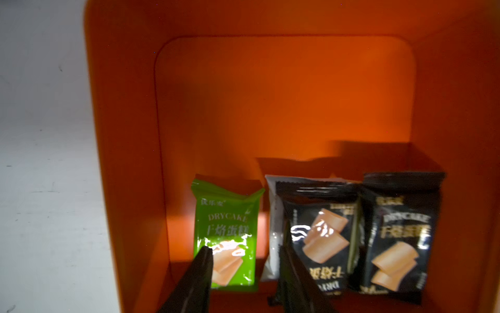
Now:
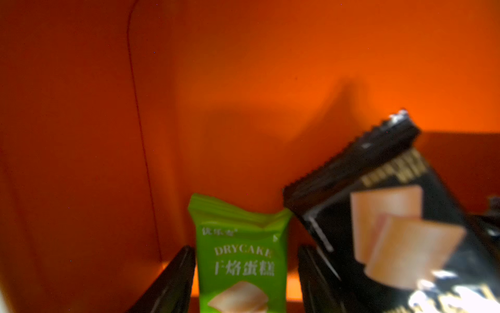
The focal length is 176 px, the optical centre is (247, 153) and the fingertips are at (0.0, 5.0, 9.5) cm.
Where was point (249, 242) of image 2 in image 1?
[233, 211]
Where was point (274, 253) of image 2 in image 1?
[249, 219]
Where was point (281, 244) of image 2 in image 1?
[254, 212]
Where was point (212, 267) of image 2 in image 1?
[205, 229]
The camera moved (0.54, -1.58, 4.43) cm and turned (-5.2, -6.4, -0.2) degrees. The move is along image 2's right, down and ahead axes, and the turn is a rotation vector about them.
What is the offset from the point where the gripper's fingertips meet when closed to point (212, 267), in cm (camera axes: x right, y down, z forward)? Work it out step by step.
Match in image 1: (205, 229)
Lens distortion: small
With the camera's turn undone = (205, 229) rotated by (5.2, 6.4, 0.2) degrees = (226, 209)
Parallax in y = 209 − 267 = -58 px
Pixels from centre = 209 − 153 = 56 px
Depth = (focal length × move down − pixels from centre × move ahead) / parallax = (176 × (-1.58) − 56 × 4.43) / (-58) = (-278.08 − 248.08) / (-58) = -526.16 / (-58) = 9.1 cm
Right of the camera ≈ -1.8 cm
Down from the camera ≈ 5.5 cm
From the fingertips = (right, down, depth) − fingertips = (-1.8, 5.5, 9.1) − (0.0, 5.0, 9.5) = (-1.8, 0.5, -0.4) cm
Would closing now pinch that exact spot? yes
